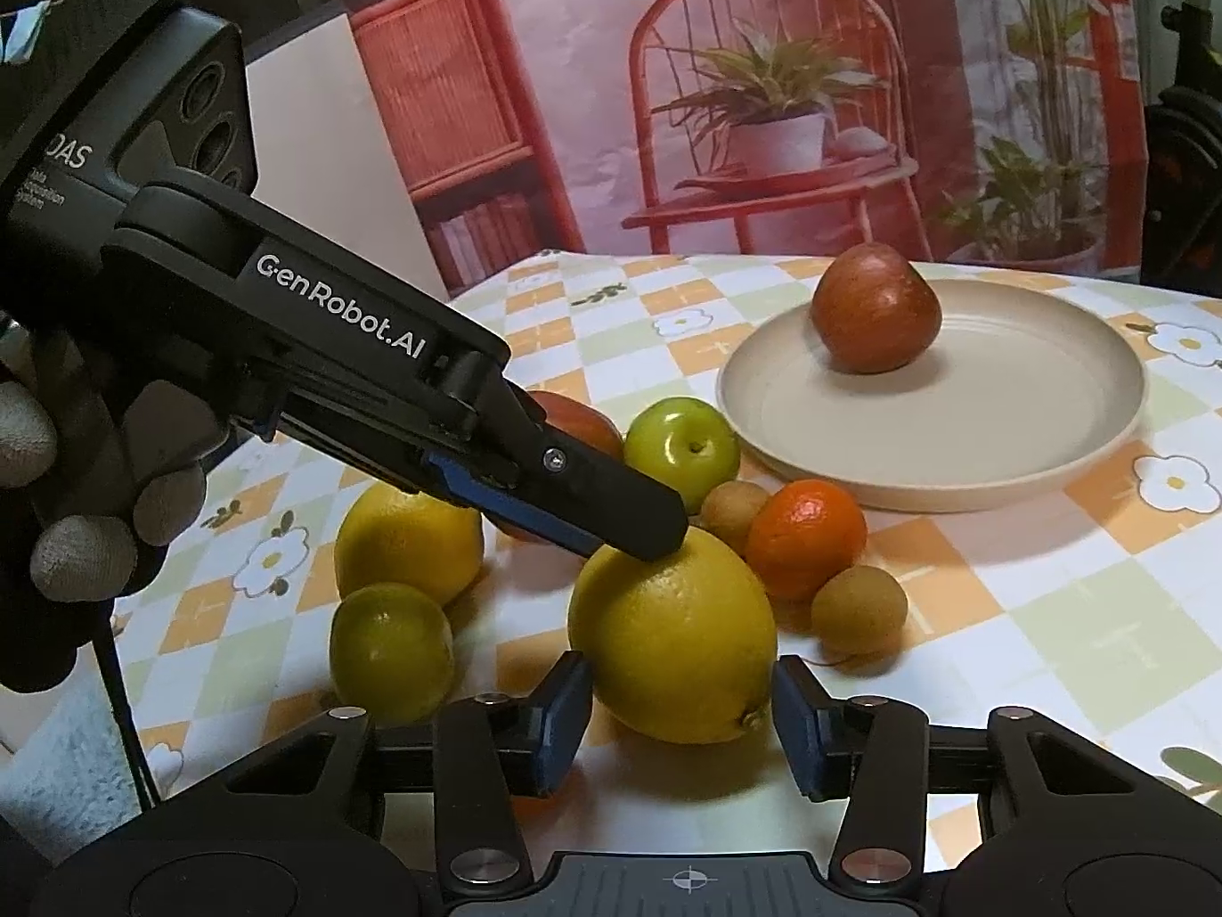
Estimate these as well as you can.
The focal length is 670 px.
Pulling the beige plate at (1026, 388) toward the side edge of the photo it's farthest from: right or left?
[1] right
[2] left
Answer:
2
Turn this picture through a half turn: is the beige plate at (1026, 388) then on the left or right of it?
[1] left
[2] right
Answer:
1
